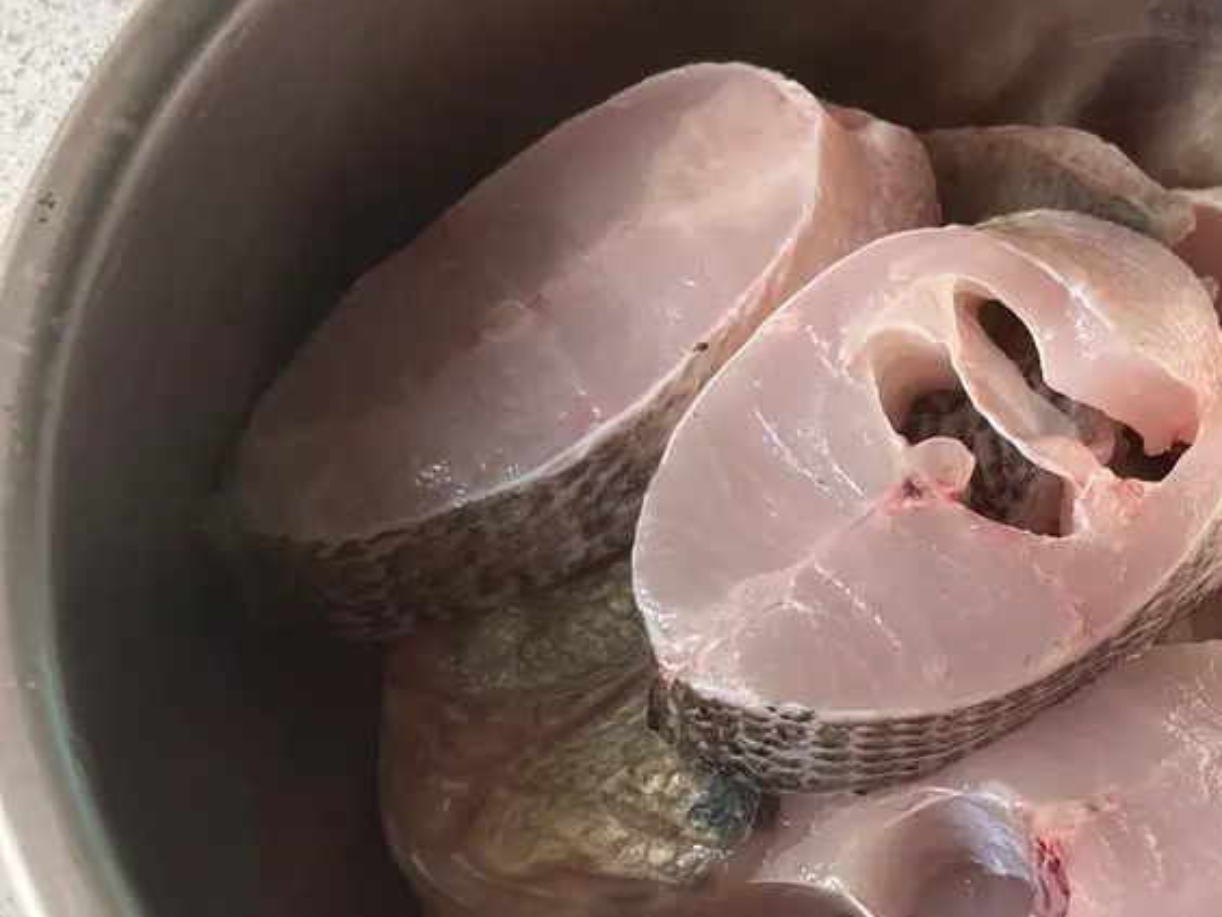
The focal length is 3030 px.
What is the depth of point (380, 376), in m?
0.373
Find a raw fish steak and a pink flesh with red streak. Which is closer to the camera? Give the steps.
Raw fish steak: at (553, 345), depth ≈ 37.2 cm
Pink flesh with red streak: at (1134, 853), depth ≈ 33.7 cm
Depths: 33.7 < 37.2
Answer: pink flesh with red streak
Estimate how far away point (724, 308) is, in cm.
36.6
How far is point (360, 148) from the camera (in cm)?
37.1
